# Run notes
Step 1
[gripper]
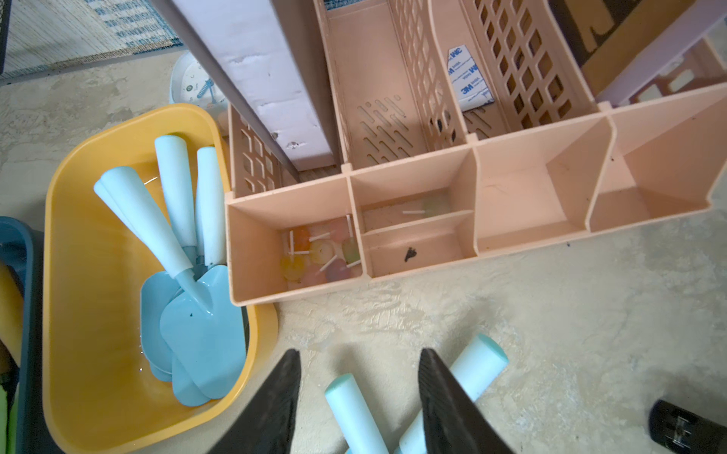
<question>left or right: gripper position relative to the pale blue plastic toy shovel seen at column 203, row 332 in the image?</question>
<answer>Right.</answer>
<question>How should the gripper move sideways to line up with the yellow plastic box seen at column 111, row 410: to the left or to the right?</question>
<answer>Left.</answer>
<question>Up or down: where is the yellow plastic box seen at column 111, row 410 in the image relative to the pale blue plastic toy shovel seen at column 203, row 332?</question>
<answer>Down.</answer>
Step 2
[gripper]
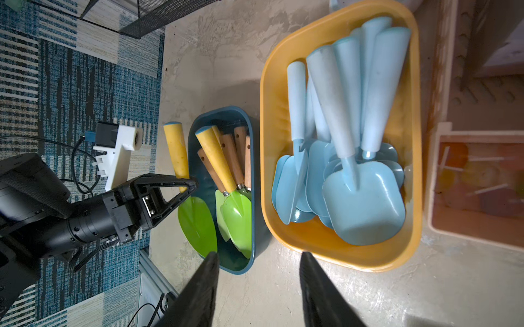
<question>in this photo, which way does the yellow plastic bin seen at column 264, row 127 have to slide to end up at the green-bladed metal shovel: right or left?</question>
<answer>Left.</answer>
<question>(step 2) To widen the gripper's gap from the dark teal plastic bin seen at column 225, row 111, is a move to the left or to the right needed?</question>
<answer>Right.</answer>
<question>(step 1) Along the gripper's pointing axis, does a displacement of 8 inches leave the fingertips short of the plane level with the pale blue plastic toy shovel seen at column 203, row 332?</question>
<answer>Nope.</answer>
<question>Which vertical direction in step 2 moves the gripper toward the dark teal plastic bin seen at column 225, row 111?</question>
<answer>Up.</answer>
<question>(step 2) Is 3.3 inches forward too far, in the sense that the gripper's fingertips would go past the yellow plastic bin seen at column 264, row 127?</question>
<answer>Nope.</answer>
